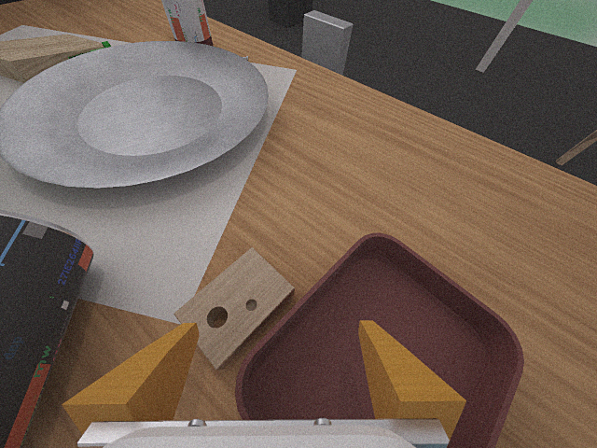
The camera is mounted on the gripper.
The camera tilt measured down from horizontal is 58°.
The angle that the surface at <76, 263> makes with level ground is 84°.
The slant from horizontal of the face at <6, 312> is 66°.
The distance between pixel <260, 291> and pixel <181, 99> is 25.9 cm.
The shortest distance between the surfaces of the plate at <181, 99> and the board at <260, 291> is 8.9 cm.
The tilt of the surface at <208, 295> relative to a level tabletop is 0°.
